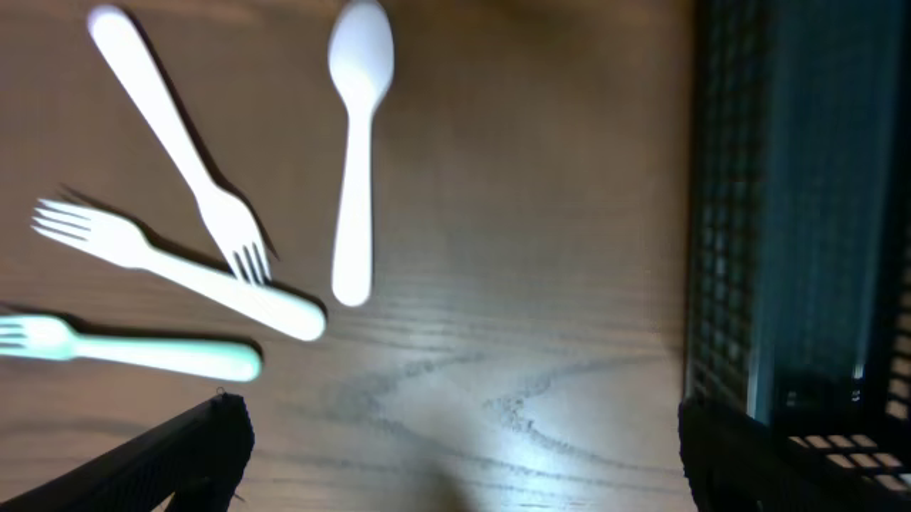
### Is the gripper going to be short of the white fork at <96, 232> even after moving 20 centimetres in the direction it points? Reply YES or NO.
NO

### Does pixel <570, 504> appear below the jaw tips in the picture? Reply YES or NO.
YES.

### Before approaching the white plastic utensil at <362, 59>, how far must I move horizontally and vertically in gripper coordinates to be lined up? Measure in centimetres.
It's 4.9 centimetres left and 5.9 centimetres up.

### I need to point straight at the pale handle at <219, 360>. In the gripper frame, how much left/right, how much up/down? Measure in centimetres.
Shift 13.8 centimetres left and 9.9 centimetres down.

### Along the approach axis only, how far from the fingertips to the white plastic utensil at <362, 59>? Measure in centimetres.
18.5 centimetres along the approach axis.

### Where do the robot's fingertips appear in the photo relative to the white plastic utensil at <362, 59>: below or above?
In the photo, the robot's fingertips are below the white plastic utensil at <362, 59>.

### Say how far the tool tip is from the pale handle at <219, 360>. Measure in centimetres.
22.1 centimetres away.

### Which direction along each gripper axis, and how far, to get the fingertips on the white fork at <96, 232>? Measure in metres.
It's 0.203 metres left, 0.028 metres down and 0.165 metres forward.

